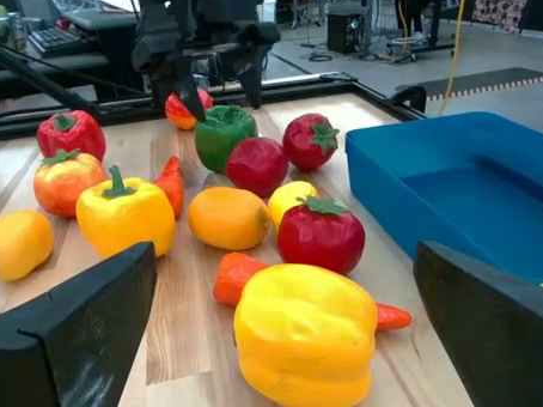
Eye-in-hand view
### What's the lateral misalignment of the orange carrot located at [395, 319] relative to the jaws?
right by 8.7 centimetres

### how much do we shift the wrist sideways to center the fingers on the yellow pepper located at [307, 313]
right by 2.0 centimetres

### Where does the blue tray located at [469, 183] sit, left or right, with respect to the gripper?
right

### wrist view, how much up or down to line the jaws with the yellow pepper located at [307, 313]?
down by 7.6 centimetres

### Range to the orange carrot located at [395, 319]?
26.3 centimetres

### How far to go forward till I'm level with the blue tray located at [469, 183]?
32.0 centimetres

